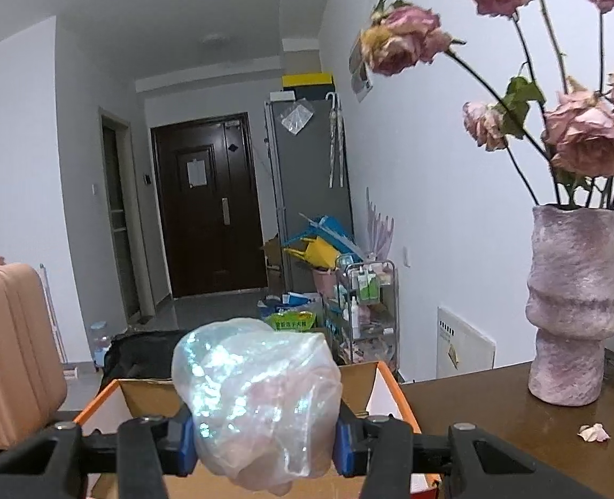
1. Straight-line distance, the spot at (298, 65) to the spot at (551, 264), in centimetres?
Estimated: 351.2 cm.
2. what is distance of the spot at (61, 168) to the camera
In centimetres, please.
Around 230.0 cm.
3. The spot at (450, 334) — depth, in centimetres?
Depth: 128.4 cm.
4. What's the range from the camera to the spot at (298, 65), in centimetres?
I'd say 343.6 cm.
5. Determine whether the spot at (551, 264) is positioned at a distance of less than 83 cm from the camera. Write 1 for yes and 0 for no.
1
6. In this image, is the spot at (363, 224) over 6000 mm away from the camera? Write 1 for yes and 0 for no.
0
